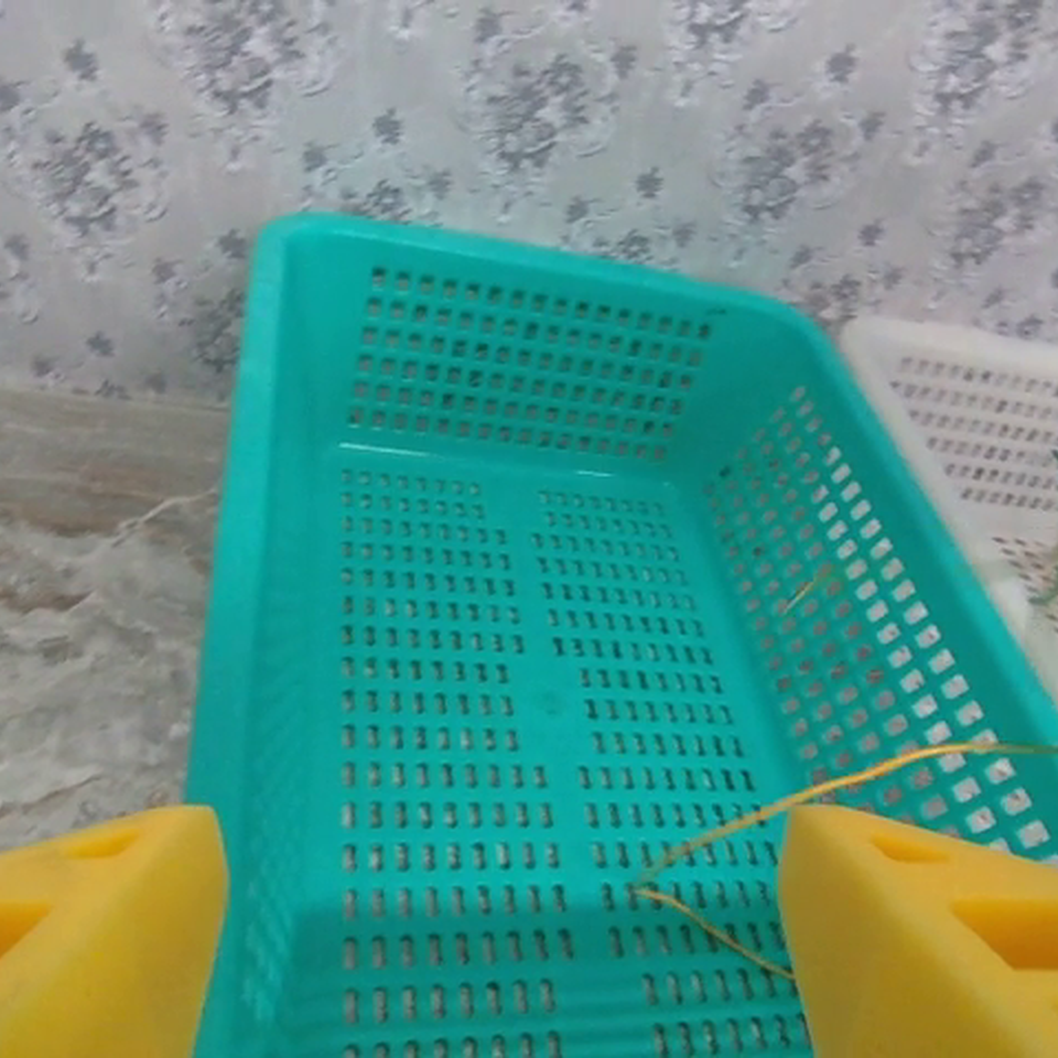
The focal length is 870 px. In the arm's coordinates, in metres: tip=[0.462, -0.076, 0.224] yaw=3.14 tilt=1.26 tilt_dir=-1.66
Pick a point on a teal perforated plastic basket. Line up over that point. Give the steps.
Teal perforated plastic basket: pixel (523, 351)
Where the gripper would land: below the picture
Error right in the picture ~ 0.046 m
Error up in the picture ~ 0.309 m
Picture right, in the arm's axes = (cos(yaw), sin(yaw)) = (cos(3.14), sin(3.14)) = (-1.000, 0.002)
Picture up, in the arm's axes = (-sin(yaw), cos(yaw)) = (-0.002, -1.000)
Move = error right * picture right + error up * picture up = 0.046 * (-1.000, 0.002) + 0.309 * (-0.002, -1.000) = (-0.047, -0.309) m
Goal = tip + move = (0.462, -0.076) + (-0.047, -0.309) = (0.415, -0.385) m
Distance to move = sqrt((-0.047)**2 + (-0.309)**2) = 0.313 m
Lined up before the move (within 0.02 m)? 0.313 >= 0.02, so no
